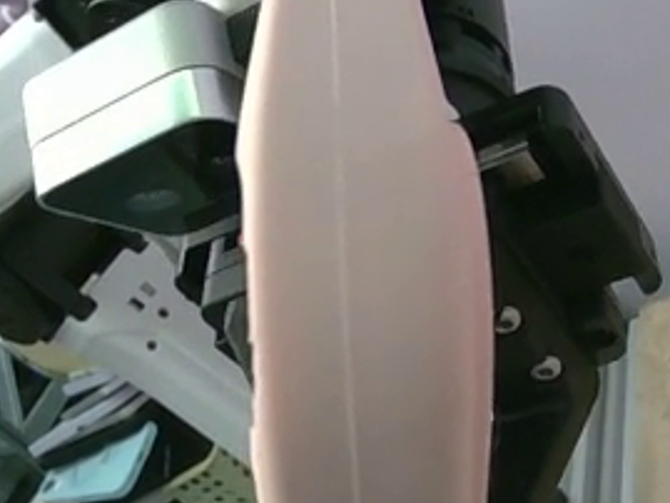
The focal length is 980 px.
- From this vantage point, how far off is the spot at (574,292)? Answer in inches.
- Approximately 8.8 in.
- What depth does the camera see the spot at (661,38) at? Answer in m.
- 0.677 m or so.
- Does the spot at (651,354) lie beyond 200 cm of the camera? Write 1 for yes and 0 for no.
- 0
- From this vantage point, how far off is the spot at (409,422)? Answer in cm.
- Somewhere near 5.5 cm.
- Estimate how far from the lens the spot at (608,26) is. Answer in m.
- 0.683 m or so.
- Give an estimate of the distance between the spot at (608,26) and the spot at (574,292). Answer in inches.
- They're about 20.1 in apart.
